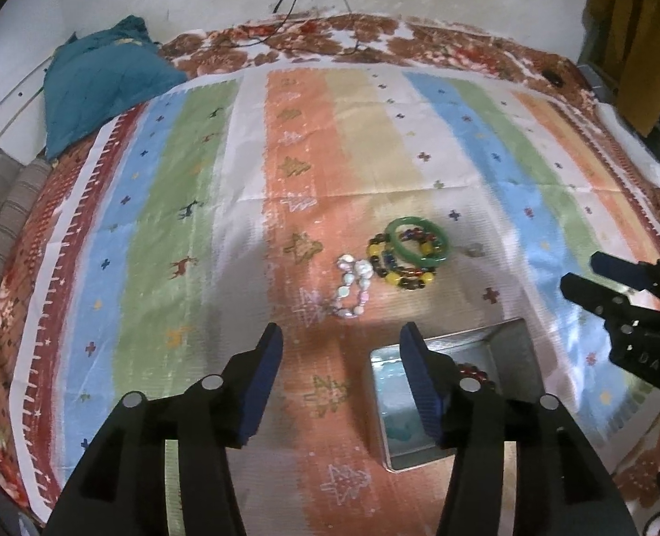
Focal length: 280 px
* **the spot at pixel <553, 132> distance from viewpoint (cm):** 48.0
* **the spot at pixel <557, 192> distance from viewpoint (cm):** 36.9
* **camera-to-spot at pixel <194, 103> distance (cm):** 46.1
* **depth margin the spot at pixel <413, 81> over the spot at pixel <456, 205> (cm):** 18.0
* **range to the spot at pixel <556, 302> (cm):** 26.6
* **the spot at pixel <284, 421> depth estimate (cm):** 21.0
